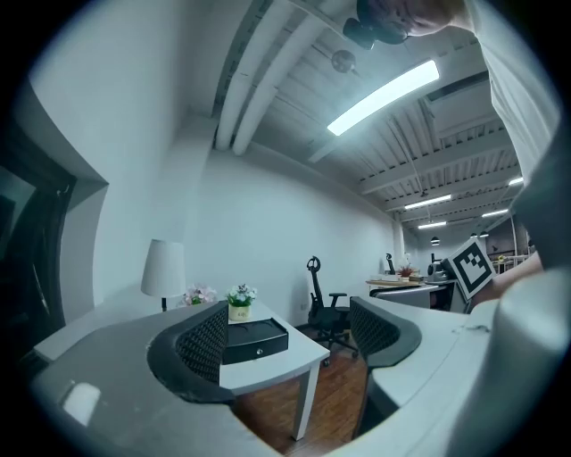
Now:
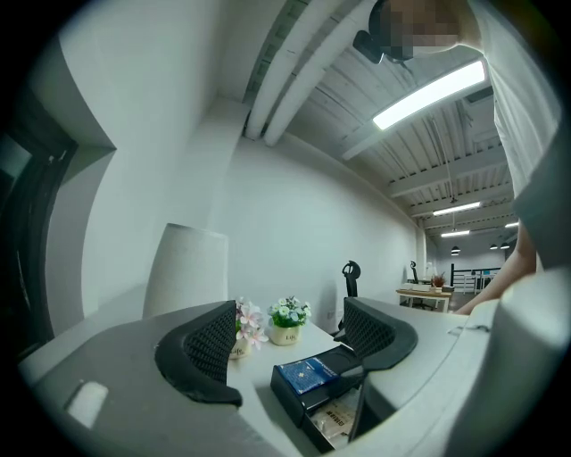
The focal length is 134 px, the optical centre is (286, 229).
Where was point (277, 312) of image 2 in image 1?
[229, 294]
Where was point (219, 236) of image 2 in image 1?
[175, 243]
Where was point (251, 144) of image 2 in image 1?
[221, 155]
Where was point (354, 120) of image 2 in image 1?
[317, 124]
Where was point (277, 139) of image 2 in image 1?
[244, 149]
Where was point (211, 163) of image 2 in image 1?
[185, 178]
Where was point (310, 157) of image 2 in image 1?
[277, 163]
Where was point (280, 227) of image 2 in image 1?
[250, 229]
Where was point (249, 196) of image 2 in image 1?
[220, 204]
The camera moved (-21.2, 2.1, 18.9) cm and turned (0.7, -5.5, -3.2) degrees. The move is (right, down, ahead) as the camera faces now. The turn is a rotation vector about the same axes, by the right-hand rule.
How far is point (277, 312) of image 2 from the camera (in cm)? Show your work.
Same point in image 1: (229, 294)
Lens distortion: too large to triangulate
Estimated depth ≈ 45.0 cm
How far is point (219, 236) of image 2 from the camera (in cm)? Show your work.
Same point in image 1: (175, 243)
Lens distortion: too large to triangulate
Estimated depth ≈ 19.6 cm
